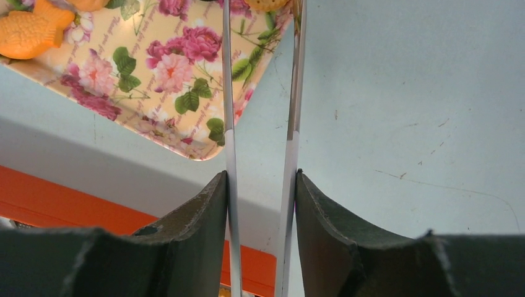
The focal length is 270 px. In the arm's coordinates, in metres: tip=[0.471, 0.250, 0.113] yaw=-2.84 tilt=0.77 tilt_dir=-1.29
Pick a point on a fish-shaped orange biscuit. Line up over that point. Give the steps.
Fish-shaped orange biscuit: pixel (28, 33)
Spot straight below the gripper: (260, 154)
Error right in the image: about -0.179 m
Error up in the image: about 0.098 m
Image right, in the arm's axes = (cos(yaw), sin(yaw)) = (cos(-2.84), sin(-2.84)) = (-0.955, -0.297)
Image up, in the arm's axes = (-sin(yaw), cos(yaw)) = (0.297, -0.955)
Move = error right * image right + error up * image up = -0.179 * (-0.955, -0.297) + 0.098 * (0.297, -0.955) = (0.200, -0.040) m
New position = tip + move = (0.471, 0.250) + (0.200, -0.040) = (0.671, 0.210) m
Length of the move = sqrt(0.200^2 + (-0.040)^2) = 0.204 m
Lined up to begin with (within 0.02 m)? 0.204 >= 0.02, so no
